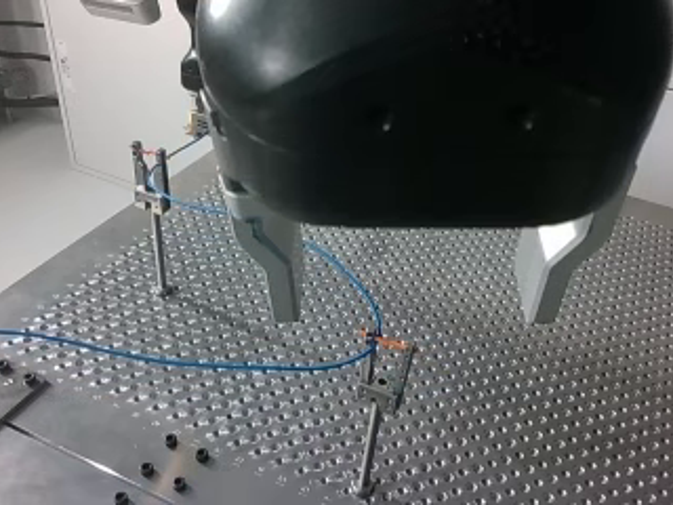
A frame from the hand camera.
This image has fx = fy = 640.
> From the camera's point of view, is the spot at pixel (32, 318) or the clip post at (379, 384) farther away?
spot at pixel (32, 318)
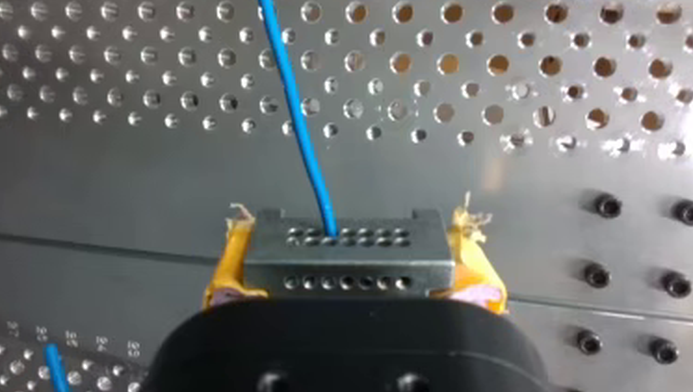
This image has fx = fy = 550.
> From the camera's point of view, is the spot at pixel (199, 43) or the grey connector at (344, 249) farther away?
spot at pixel (199, 43)
